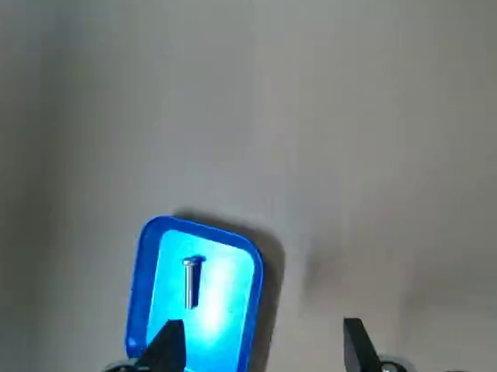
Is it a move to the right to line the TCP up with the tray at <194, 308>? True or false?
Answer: false
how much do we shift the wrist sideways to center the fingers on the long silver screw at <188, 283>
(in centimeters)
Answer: 5.1 centimeters to the left
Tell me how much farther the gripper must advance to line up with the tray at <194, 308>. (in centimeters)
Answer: roughly 6.5 centimeters
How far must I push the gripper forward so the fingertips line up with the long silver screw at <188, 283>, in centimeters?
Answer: roughly 5.9 centimeters
